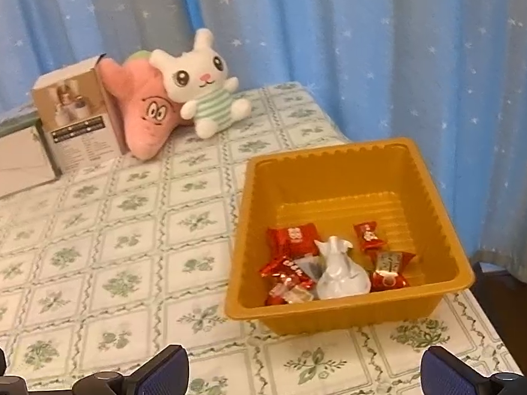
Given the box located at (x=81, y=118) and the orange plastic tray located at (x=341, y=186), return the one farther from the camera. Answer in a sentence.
In this photo, of the box located at (x=81, y=118) and the orange plastic tray located at (x=341, y=186), the more distant one is the box.
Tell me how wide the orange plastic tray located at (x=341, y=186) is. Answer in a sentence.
From the image, the width of the orange plastic tray located at (x=341, y=186) is estimated at 21.3 centimetres.
